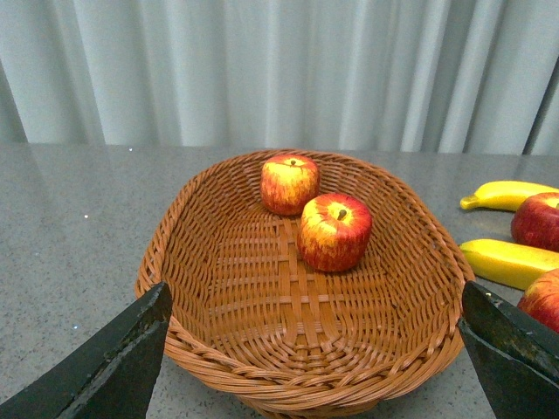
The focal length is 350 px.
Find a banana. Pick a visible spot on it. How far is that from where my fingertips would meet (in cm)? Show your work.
Where the fingertips would meet: pixel (309, 288), depth ≈ 10.2 cm
Banana: pixel (515, 265), depth ≈ 32.3 cm
Forward = object depth - fingertip depth = 32.3 - 10.2 = 22.1 cm
Right of the fingertips ≈ 21.2 cm
Down from the fingertips ≈ 2.6 cm
Distance = sqrt(forward^2 + right^2 + down^2) = sqrt(22.1^2 + 21.2^2 + 2.6^2) = 30.7 cm
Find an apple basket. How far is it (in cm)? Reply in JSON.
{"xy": [303, 342], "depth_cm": 25.8}
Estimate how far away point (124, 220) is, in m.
0.426
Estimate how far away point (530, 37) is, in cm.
56.4
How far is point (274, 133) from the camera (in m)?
0.661
